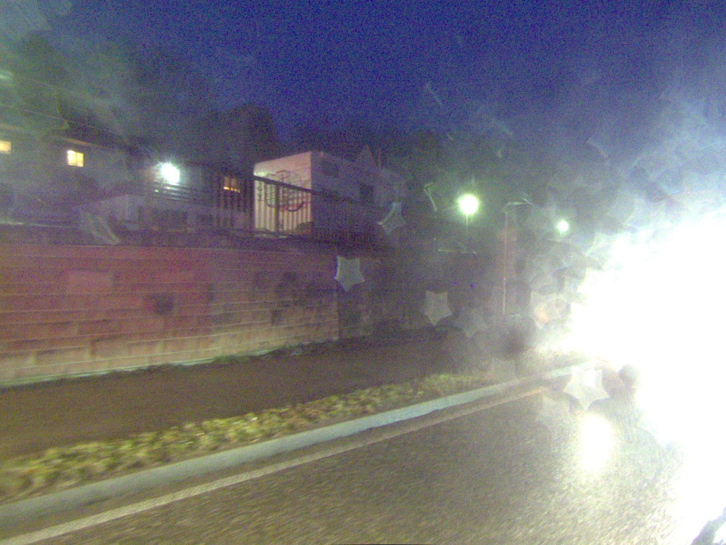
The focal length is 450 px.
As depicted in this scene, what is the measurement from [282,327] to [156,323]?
210cm

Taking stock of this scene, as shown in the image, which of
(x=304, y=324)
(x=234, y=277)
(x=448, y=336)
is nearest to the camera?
(x=234, y=277)

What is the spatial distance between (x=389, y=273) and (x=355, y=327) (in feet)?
6.16

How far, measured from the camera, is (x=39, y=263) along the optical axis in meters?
5.43

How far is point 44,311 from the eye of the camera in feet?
17.9

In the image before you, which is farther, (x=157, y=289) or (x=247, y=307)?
(x=247, y=307)

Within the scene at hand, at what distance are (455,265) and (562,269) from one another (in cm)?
1739

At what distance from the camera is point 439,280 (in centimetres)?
1313

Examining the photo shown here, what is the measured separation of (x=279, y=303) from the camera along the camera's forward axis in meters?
7.72

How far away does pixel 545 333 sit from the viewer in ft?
32.0

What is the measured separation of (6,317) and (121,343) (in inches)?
46.7

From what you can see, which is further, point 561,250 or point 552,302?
point 561,250

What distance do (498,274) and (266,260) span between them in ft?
21.9

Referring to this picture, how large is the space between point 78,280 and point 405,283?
7.41 m

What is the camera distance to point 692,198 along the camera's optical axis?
21.5 metres

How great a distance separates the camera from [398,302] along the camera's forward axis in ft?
36.4

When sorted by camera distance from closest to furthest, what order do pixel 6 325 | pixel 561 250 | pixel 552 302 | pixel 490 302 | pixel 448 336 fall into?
pixel 6 325
pixel 448 336
pixel 490 302
pixel 552 302
pixel 561 250

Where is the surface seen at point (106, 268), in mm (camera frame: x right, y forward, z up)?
(-3211, 5827, 53)

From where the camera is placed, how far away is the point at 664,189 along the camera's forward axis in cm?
2593

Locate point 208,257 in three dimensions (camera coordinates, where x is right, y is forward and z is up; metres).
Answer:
(-2.20, 6.58, 0.21)

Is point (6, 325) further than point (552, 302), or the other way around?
point (552, 302)

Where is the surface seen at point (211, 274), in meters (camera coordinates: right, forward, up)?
(-2.17, 6.60, -0.04)

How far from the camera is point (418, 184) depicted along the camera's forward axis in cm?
5000
